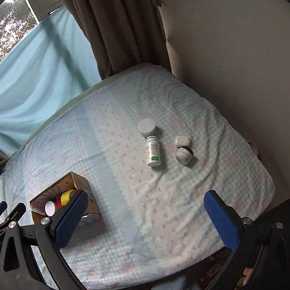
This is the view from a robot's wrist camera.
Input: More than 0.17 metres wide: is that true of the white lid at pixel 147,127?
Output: no
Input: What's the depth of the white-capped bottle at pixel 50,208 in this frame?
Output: 0.448 metres
